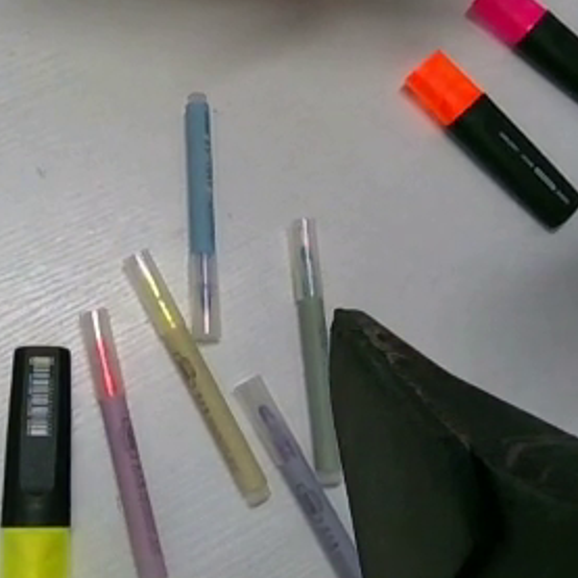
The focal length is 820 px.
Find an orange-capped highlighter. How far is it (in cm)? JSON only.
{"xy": [460, 105], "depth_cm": 40.6}
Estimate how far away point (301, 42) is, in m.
0.423
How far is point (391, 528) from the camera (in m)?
0.105
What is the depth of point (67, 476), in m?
0.333
